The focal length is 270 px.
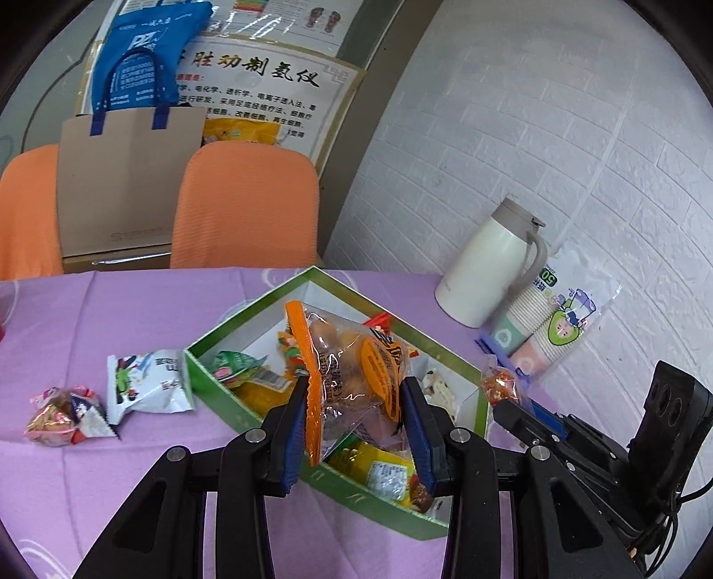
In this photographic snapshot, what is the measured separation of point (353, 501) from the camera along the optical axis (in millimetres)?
191

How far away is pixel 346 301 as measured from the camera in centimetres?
35.9

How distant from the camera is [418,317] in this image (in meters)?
0.489

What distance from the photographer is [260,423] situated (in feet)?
0.596

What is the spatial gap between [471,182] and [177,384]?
70.4 centimetres

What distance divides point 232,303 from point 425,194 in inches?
23.98

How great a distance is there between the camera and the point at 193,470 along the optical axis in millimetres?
63

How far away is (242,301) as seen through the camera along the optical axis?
0.356m

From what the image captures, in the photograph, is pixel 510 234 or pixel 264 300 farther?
pixel 510 234

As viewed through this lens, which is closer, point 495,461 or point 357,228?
point 495,461

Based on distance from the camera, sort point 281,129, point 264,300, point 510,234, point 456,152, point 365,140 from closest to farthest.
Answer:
point 264,300 < point 510,234 < point 456,152 < point 281,129 < point 365,140

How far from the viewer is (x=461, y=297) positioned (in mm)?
506

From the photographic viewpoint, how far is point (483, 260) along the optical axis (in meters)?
0.459

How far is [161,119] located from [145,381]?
61.6cm

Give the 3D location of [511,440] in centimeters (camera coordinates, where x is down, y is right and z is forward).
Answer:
(19.2, 23.3, 33.8)

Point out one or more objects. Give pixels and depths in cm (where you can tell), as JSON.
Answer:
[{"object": "white-green packet", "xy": [147, 383], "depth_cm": 18.9}, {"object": "green-rimmed box", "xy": [250, 419], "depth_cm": 18.9}, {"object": "white thermos jug", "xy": [486, 263], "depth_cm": 45.7}, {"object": "small pink packet", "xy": [58, 417]}, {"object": "cardboard bag", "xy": [125, 187]}]

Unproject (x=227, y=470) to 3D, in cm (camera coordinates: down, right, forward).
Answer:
(4.3, -3.6, 6.0)

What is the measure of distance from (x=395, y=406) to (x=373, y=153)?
1.008 m
